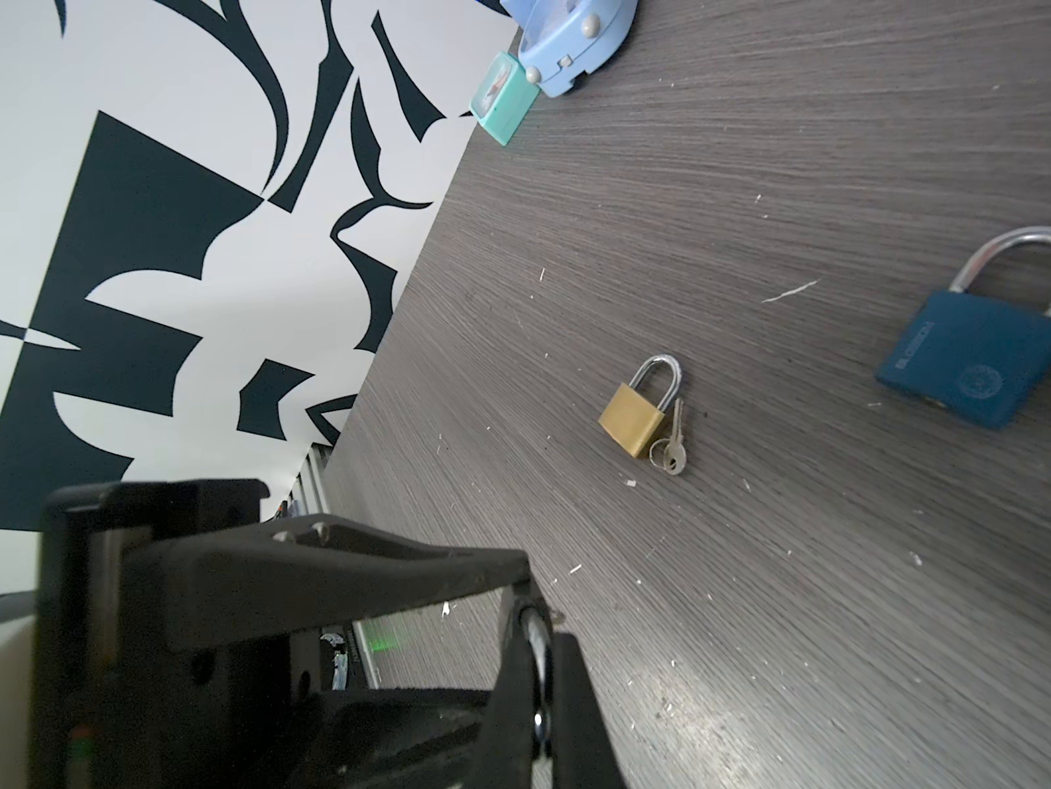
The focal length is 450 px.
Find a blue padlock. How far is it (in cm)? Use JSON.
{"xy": [975, 352], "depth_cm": 14.6}
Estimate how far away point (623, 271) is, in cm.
28.7
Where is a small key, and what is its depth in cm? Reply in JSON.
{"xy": [666, 449], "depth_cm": 23.0}
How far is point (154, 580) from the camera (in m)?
0.09
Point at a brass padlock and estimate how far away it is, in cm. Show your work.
Pixel: (630, 419)
Edge pixels: (617, 442), (671, 356)
Size in pixels = √((671 − 617)² + (442 − 356)²) = 102 px
Physical size ≈ 5.3 cm
Depth = focal length × physical size ÷ size in pixels = 450 × 5.3 ÷ 102 = 23.4 cm
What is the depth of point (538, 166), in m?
0.39
